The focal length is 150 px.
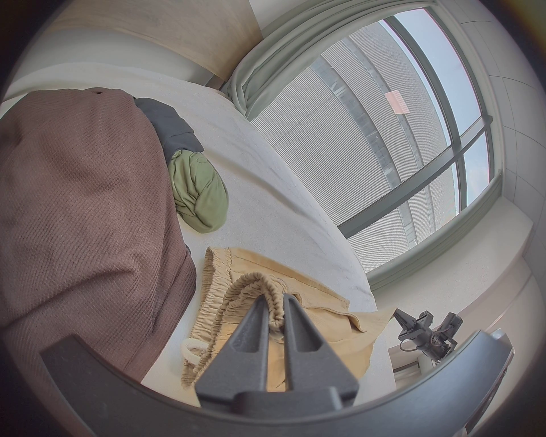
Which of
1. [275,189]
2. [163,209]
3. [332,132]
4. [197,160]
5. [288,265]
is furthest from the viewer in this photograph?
[332,132]

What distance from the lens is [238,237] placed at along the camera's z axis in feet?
0.799

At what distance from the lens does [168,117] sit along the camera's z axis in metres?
0.166

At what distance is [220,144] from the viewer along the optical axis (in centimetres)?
36.8

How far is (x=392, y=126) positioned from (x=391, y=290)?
1.838 metres

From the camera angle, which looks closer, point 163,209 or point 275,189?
point 163,209

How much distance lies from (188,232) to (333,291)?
35.9cm

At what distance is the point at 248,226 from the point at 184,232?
12.8 centimetres

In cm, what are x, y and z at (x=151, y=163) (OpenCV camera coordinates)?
(-13.4, -6.2, 12.7)

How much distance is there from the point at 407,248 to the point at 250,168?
2007mm

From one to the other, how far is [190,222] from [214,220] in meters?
0.033

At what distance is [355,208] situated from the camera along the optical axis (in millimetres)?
1315

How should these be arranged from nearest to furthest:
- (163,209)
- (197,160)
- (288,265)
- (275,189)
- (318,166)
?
(163,209) < (197,160) < (288,265) < (275,189) < (318,166)

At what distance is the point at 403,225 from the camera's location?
1241 millimetres

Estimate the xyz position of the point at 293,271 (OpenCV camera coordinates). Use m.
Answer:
(0.038, 0.096, 0.260)

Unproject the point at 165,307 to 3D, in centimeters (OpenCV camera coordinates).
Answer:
(-9.7, 8.0, 10.2)

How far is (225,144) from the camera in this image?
39.7cm

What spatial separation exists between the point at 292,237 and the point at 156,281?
33.8 centimetres

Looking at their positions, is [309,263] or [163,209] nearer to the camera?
[163,209]

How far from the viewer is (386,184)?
1143mm

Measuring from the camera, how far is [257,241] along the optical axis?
27.6cm

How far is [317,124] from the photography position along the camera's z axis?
96.9 cm

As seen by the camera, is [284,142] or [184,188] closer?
[184,188]
